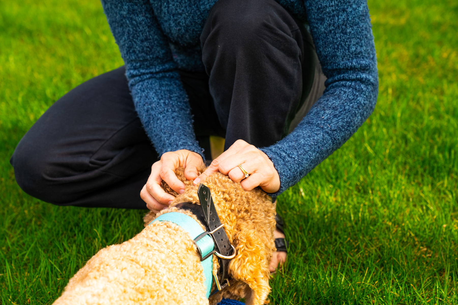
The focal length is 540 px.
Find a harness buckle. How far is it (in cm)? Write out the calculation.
Pixel: (199, 248)
Opposite edges: (202, 233), (205, 259)
Size in pixels = sqrt((205 - 202)**2 + (259 - 233)**2) = 26 px
Real size ~ 3.9 cm
Depth = focal length * real size / size in pixels = 540 * 3.9 / 26 = 81.0 cm
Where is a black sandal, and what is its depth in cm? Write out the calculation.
Pixel: (281, 241)
Opposite edges: (277, 213), (282, 251)
Size in pixels = sqrt((282 - 277)**2 + (251 - 213)**2) = 38 px
Real size ~ 9.0 cm
Depth = focal length * real size / size in pixels = 540 * 9.0 / 38 = 127.9 cm
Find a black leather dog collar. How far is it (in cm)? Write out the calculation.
Pixel: (214, 231)
Opposite edges: (200, 184), (228, 285)
Size in pixels = sqrt((228 - 200)**2 + (285 - 184)**2) = 105 px
Real size ~ 16.2 cm
Depth = focal length * real size / size in pixels = 540 * 16.2 / 105 = 83.3 cm
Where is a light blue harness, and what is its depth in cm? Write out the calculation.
Pixel: (198, 239)
Opposite edges: (176, 211), (210, 288)
Size in pixels = sqrt((210 - 176)**2 + (288 - 211)**2) = 84 px
Real size ~ 12.6 cm
Depth = focal length * real size / size in pixels = 540 * 12.6 / 84 = 81.0 cm
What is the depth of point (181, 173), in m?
0.970
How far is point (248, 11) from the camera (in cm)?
103.2
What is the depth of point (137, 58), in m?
1.241
